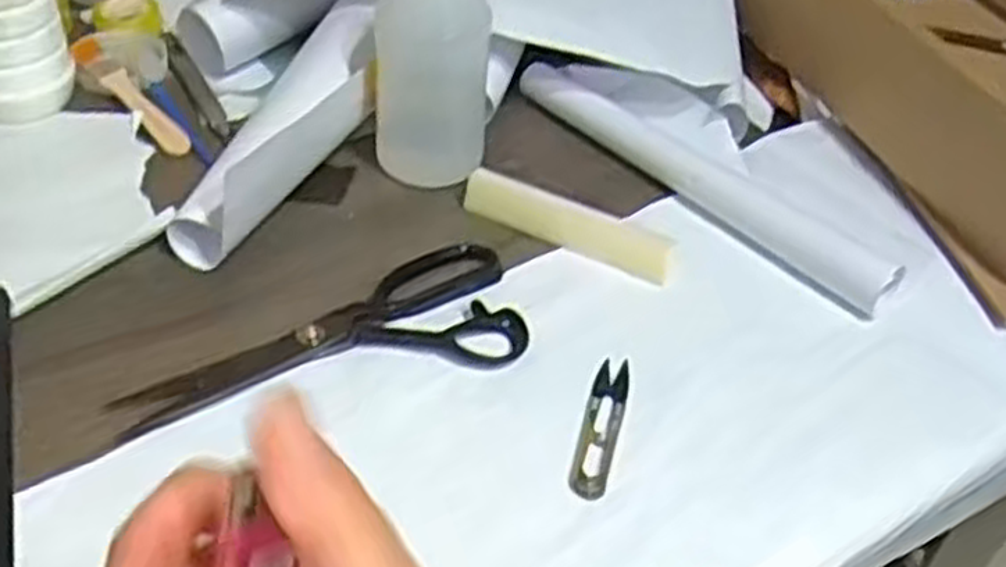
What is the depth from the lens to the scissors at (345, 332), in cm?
61.9
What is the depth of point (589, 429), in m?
0.59
